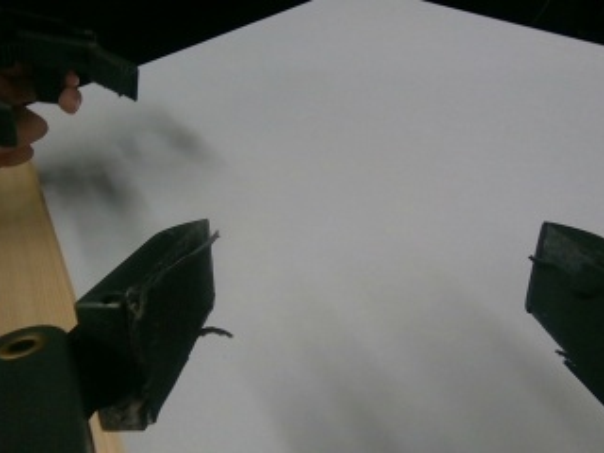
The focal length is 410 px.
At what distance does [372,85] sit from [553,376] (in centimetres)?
30.3

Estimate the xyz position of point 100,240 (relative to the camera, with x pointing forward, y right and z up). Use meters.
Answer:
(0.305, -0.144, -0.010)

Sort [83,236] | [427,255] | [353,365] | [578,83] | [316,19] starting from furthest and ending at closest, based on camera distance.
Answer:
[316,19]
[578,83]
[83,236]
[427,255]
[353,365]

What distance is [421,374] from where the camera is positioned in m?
0.192

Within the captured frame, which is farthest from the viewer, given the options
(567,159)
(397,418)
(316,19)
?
(316,19)

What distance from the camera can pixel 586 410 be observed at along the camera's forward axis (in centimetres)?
16.7

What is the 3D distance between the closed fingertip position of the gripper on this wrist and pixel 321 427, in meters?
0.112

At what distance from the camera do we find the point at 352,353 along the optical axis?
0.207 meters

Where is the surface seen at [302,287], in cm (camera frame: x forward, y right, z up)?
(24.1, 0.1, -3.6)

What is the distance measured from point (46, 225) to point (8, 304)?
7.6 cm

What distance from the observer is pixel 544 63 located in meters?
0.372

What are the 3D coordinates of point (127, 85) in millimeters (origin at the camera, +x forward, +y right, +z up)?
(303, -125, 101)

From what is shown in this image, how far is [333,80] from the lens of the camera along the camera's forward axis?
0.418m

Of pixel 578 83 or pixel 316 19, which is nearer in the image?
pixel 578 83

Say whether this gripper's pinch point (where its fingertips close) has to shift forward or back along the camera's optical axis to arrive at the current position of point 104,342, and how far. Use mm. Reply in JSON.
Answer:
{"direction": "back", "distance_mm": 46}

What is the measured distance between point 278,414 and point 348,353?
4.4cm

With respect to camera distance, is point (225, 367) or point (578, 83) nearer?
point (225, 367)

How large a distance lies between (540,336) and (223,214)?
213mm

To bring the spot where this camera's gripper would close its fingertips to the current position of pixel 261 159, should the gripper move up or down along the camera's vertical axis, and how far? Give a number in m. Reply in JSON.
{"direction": "up", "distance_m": 0.062}

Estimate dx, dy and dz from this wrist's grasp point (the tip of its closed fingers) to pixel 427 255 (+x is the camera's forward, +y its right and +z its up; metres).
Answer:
(0.129, 0.059, -0.011)

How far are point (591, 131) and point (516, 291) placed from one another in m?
0.169

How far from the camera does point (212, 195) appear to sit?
0.319m

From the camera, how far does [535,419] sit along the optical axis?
16.8 cm

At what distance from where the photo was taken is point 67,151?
405 mm

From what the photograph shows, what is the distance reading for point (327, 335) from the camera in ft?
0.711

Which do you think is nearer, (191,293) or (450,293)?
(191,293)

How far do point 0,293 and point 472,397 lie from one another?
0.323m
